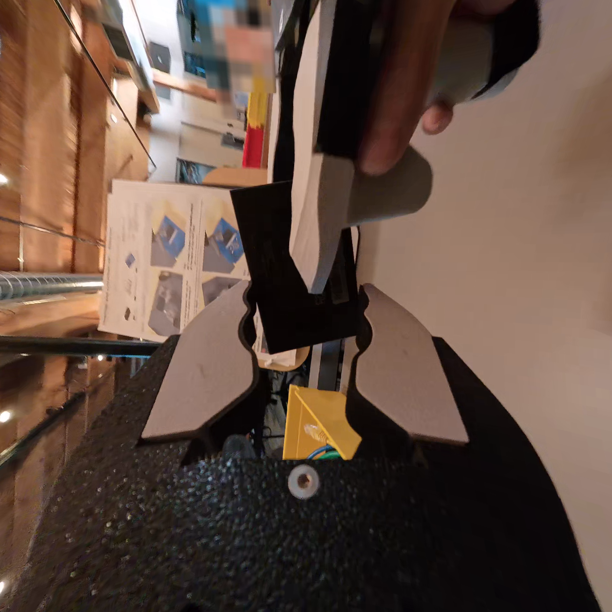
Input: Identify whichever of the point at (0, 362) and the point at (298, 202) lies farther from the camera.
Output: The point at (0, 362) lies farther out.
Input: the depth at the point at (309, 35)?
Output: That's 8.6 centimetres.
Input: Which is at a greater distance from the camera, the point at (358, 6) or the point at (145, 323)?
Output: The point at (145, 323) is the more distant one.
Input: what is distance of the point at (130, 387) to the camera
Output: Estimated at 7.2 centimetres.
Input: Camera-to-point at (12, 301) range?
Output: 261.3 centimetres from the camera.
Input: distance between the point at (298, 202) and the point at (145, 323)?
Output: I get 52.3 centimetres.
